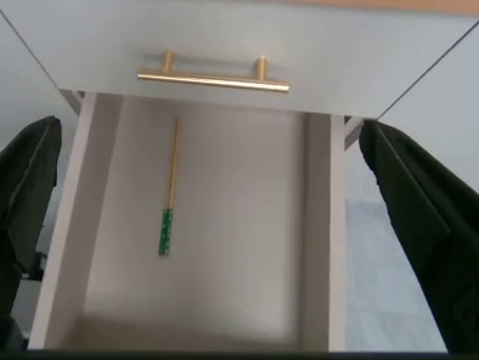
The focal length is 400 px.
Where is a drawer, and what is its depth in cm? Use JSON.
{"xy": [243, 292], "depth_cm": 59.6}
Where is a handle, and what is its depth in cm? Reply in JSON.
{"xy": [257, 84], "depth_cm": 41.5}
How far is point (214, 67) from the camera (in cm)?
45.0
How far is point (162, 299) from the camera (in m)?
0.597
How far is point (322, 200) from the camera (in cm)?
54.5
